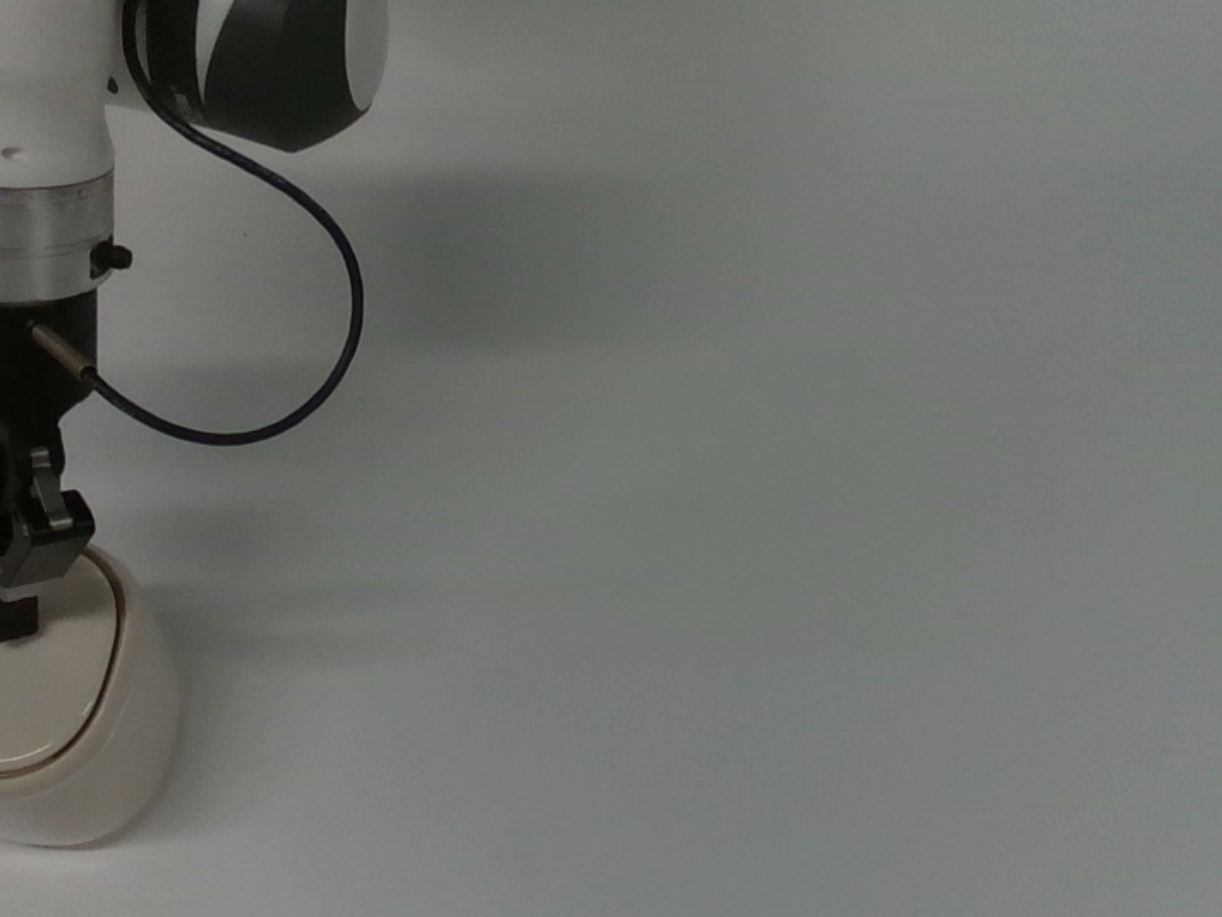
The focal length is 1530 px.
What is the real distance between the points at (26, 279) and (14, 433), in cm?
7.2
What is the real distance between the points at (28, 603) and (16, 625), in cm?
1.4
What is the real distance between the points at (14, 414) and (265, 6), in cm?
19.5
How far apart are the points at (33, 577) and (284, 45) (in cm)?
25.6
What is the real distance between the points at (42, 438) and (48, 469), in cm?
1.5
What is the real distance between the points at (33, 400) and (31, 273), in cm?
5.8
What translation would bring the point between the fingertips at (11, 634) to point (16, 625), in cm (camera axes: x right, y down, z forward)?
0.7, -0.5, -1.3
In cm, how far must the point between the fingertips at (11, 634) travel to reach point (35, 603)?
2.8
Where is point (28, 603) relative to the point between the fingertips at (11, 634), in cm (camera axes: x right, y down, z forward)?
1.5, -1.6, -1.8
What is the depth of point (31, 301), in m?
0.614
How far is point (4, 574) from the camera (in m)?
0.668
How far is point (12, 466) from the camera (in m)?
0.638
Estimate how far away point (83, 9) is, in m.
0.565
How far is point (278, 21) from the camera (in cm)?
61.5
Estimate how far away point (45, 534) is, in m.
0.633
